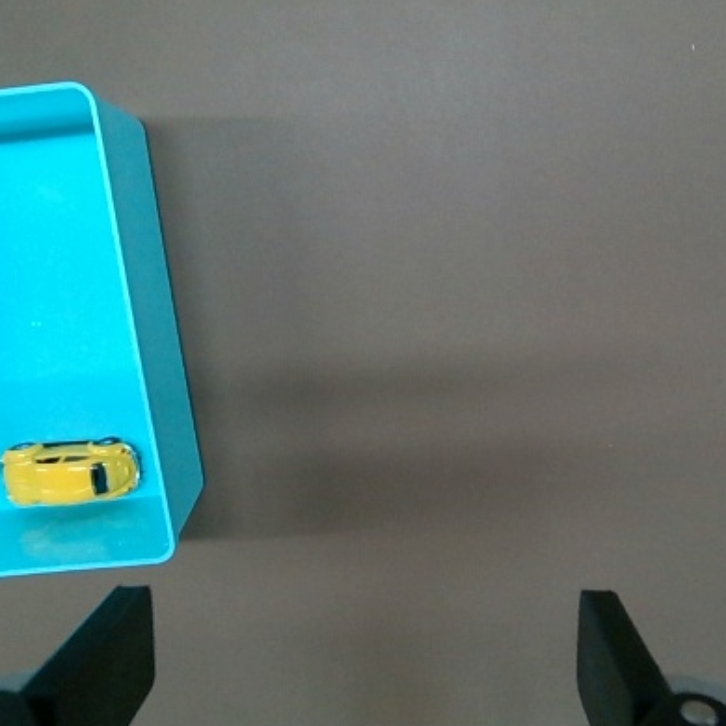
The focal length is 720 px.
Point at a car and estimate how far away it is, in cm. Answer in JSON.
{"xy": [71, 471], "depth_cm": 55.5}
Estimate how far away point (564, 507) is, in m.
0.594
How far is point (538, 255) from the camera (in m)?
0.556
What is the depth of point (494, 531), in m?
0.599
